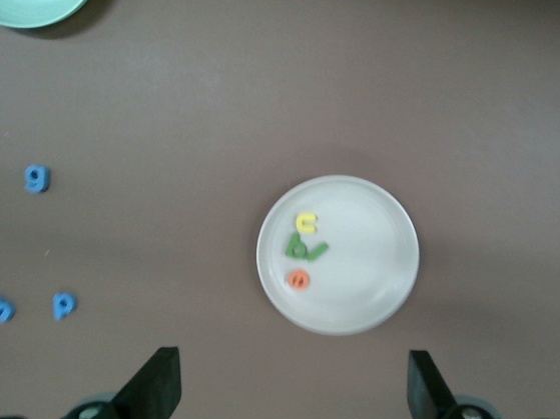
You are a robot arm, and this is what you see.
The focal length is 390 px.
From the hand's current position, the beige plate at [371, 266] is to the right.
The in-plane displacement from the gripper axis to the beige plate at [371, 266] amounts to 7.6 centimeters right and 4.3 centimeters down.
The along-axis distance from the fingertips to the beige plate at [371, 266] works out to 33.5 centimeters.
